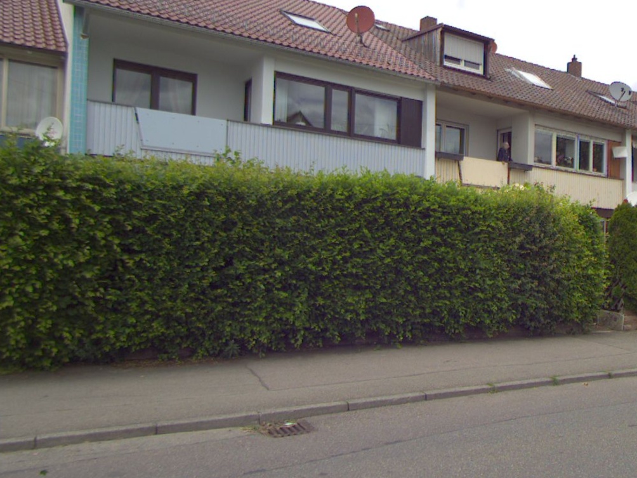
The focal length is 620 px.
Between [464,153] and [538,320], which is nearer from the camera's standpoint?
[538,320]

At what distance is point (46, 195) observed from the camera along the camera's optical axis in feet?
27.6

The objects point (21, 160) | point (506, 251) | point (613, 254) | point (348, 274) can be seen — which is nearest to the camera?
point (21, 160)

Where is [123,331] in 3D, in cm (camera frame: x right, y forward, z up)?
(-263, 905, -122)

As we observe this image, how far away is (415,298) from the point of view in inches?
405

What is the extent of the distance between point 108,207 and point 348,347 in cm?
383

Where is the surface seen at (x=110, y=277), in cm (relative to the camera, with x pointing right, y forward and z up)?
(-277, 895, -51)

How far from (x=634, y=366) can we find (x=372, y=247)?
429cm

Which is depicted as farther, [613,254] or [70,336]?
[613,254]

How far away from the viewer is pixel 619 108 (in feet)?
76.7

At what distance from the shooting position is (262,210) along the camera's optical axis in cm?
941

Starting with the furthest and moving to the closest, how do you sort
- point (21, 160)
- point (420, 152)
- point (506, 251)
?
point (420, 152), point (506, 251), point (21, 160)

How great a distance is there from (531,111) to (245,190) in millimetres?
13673

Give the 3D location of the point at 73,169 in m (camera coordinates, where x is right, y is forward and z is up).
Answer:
(-3.08, 8.52, 0.86)

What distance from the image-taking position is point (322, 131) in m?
16.3

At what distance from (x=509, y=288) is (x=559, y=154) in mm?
14939

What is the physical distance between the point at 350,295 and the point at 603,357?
12.9 feet

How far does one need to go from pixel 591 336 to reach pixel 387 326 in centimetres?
363

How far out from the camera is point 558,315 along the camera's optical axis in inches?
461

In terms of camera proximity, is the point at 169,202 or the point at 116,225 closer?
the point at 169,202

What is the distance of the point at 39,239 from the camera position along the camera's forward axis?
8.42 m

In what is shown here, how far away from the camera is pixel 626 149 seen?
71.4 feet

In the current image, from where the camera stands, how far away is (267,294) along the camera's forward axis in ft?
30.6
